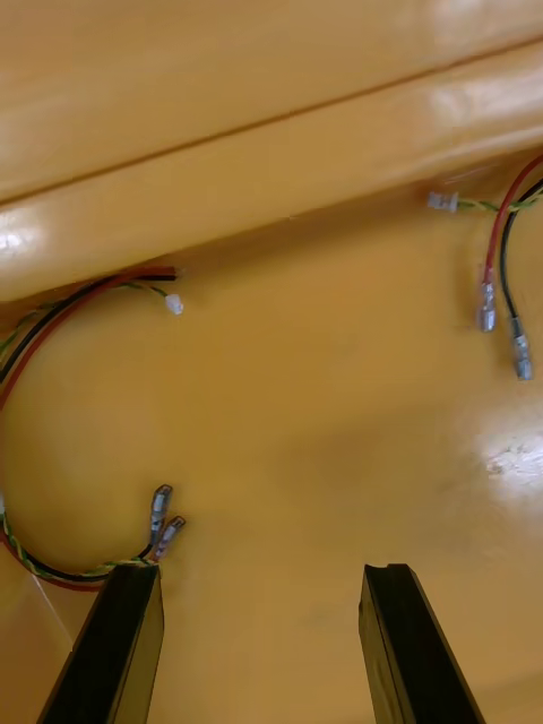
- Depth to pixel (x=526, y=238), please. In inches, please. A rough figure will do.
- 6 inches
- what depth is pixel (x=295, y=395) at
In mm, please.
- 156 millimeters
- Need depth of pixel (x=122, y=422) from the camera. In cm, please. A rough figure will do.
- 16 centimeters
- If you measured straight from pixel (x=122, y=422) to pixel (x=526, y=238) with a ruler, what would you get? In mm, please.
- 149 millimeters
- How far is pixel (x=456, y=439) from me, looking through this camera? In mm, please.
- 165 millimeters
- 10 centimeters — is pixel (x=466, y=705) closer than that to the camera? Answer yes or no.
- Yes
